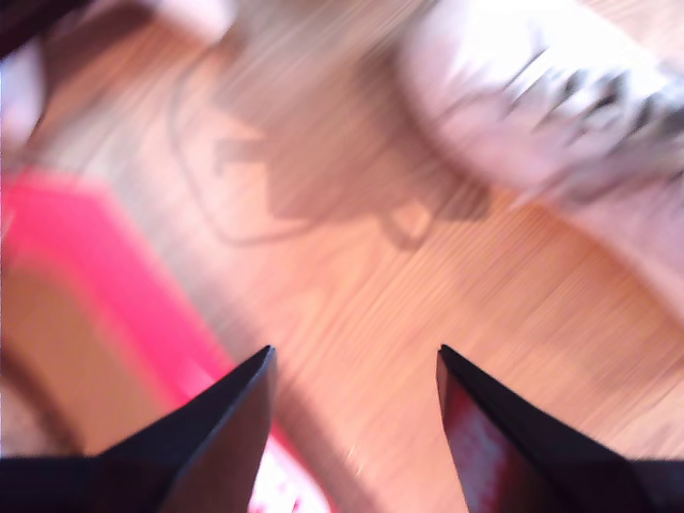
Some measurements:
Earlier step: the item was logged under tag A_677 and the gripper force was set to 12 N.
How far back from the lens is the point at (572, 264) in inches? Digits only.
11.4
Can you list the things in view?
A pale shoe with laces, a red-edged object with a tan inside, a wooden floor, a shadow, two dark gripper fingers and some blurry pale shapes at the upper left.
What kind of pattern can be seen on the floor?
The floor has a wood grain pattern.
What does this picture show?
A blurry view past two dark gripper fingers shows a wooden floor with a pale lace-up shoe at the upper right, a red-edged object at the left and a shadow between them.
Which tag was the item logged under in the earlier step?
A_677
